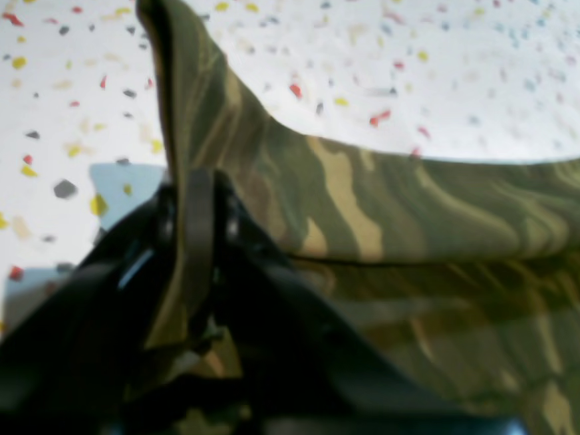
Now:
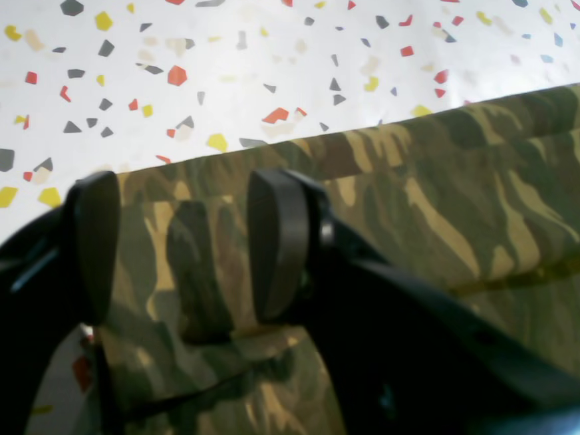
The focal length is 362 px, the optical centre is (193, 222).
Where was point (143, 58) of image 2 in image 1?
hidden
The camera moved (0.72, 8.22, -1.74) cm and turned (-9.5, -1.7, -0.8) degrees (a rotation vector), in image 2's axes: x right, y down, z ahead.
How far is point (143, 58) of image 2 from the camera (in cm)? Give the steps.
In image 1: hidden, so can't triangulate
Depth by eye ≈ 22.7 cm
